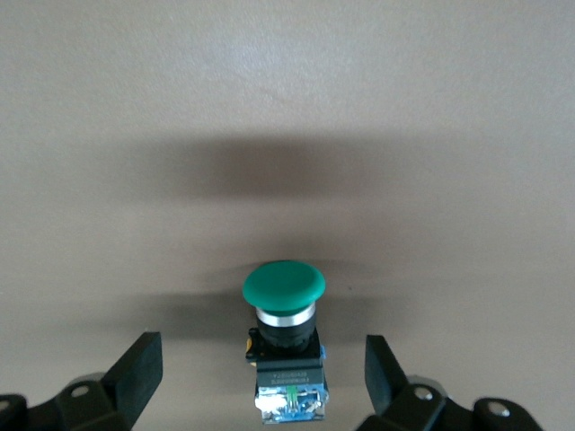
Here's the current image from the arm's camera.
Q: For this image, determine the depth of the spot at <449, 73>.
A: 6.2 inches.
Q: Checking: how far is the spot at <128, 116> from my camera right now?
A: 6.3 inches.
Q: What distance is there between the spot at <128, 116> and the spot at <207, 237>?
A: 2.7 inches.
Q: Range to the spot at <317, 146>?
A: 6.5 inches.
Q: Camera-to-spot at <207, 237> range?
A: 7.0 inches.
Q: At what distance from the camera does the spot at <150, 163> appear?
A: 6.5 inches.
